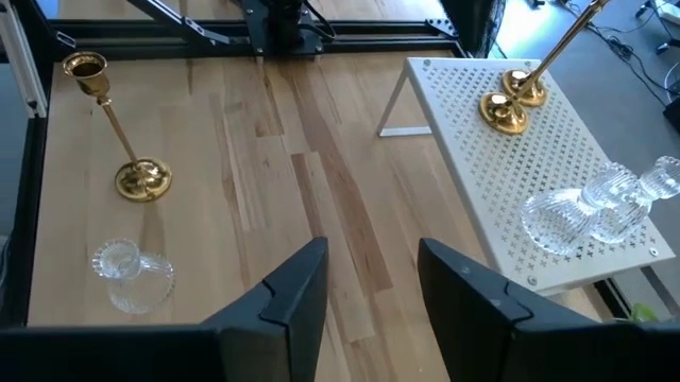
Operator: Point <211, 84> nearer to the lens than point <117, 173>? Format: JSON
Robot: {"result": false}
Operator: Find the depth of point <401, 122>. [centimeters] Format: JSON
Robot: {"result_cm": 61.8}
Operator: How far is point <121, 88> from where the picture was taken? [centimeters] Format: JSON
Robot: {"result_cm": 52.8}
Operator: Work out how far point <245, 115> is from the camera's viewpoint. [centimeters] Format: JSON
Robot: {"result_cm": 55.3}
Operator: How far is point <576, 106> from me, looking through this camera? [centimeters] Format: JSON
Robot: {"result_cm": 212.5}
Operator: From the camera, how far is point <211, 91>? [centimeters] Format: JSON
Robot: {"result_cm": 56.1}
